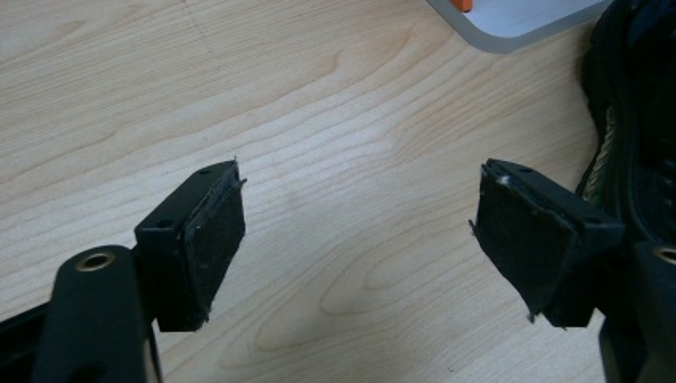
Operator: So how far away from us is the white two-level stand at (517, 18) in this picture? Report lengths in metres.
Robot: 0.219 metres
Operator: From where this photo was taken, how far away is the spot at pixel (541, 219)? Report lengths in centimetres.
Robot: 8.0 centimetres
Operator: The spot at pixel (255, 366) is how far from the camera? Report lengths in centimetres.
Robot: 13.6 centimetres
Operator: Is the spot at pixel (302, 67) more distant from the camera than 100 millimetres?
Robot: Yes
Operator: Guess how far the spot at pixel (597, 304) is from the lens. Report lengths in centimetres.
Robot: 7.4 centimetres
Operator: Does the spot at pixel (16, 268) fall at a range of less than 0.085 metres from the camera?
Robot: No
